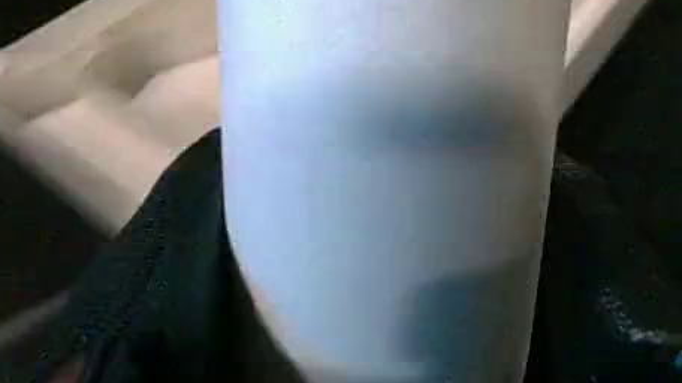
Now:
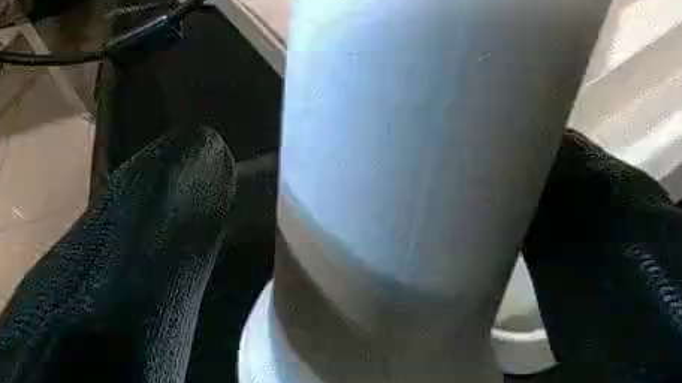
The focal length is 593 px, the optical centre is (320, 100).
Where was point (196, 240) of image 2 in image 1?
on the gripper
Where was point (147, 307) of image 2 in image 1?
on the gripper
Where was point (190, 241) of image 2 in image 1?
on the gripper
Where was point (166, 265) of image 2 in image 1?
on the gripper
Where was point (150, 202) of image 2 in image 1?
on the gripper
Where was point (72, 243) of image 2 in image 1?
on the gripper
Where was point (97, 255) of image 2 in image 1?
on the gripper
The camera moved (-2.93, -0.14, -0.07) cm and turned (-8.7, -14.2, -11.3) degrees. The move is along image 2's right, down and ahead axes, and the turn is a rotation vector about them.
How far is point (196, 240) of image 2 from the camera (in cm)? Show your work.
In image 1: it moves with the camera, so can't triangulate
Depth ~ 7.6 cm
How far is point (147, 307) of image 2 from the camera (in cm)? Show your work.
In image 1: it moves with the camera, so can't triangulate
Depth ~ 6.2 cm
